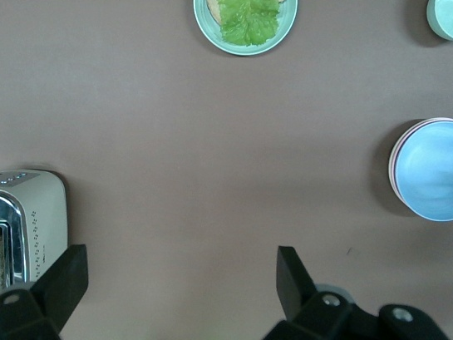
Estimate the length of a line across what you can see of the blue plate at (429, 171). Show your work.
True size ≈ 20.2 cm
Opposite edges: (429, 122), (429, 219)
Size in the image = 219 − 122 = 97 px
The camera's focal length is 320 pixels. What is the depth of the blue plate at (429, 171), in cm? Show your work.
Distance from the camera = focal length × true size ÷ size in the image = 320 × 20.2 ÷ 97 = 66.6 cm
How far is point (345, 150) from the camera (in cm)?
67.4
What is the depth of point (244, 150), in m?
0.67
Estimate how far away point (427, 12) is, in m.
0.63
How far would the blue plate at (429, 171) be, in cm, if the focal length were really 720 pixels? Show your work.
Distance from the camera = focal length × true size ÷ size in the image = 720 × 20.2 ÷ 97 = 149.9 cm
